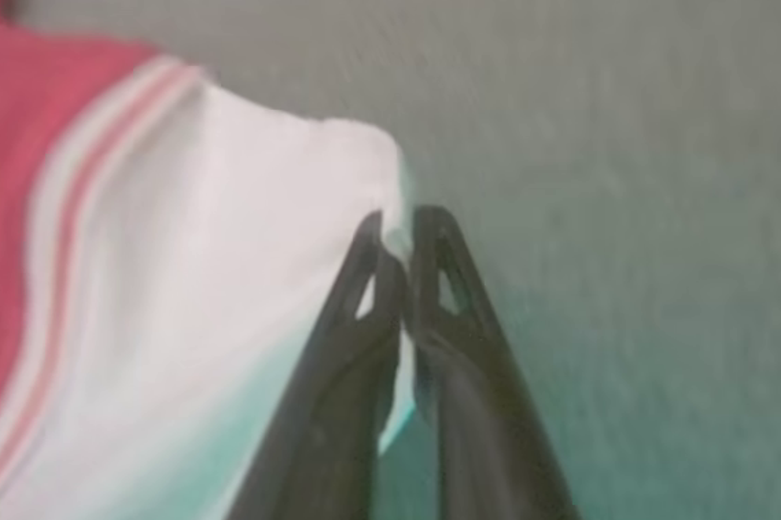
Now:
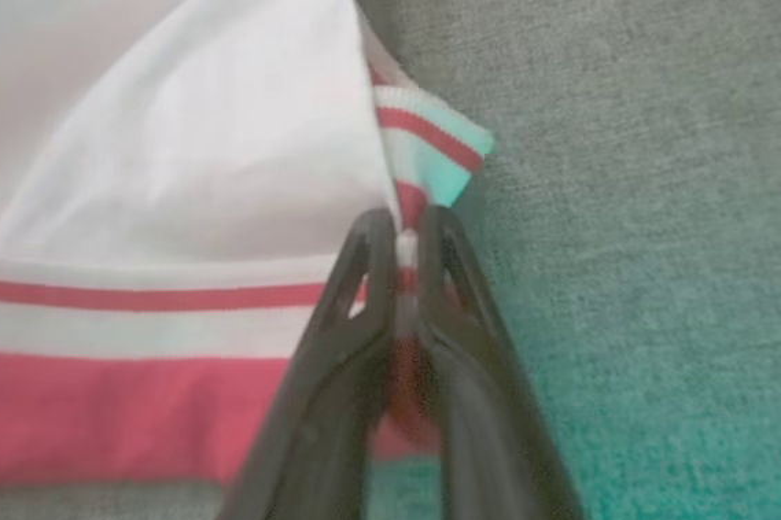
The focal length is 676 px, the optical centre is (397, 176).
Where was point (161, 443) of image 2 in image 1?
out of view
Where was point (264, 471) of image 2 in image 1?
on the gripper
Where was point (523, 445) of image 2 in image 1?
on the gripper
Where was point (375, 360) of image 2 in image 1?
on the gripper
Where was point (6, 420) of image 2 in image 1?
out of view
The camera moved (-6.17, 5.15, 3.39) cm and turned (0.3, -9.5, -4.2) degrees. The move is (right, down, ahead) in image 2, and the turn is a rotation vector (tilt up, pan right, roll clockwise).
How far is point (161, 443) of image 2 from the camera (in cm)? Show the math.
Same point in image 1: out of view, so can't triangulate
Depth by eye: about 11.6 cm
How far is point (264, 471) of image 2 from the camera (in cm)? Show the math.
Same point in image 1: it moves with the camera, so can't triangulate
Depth by eye: about 6.4 cm
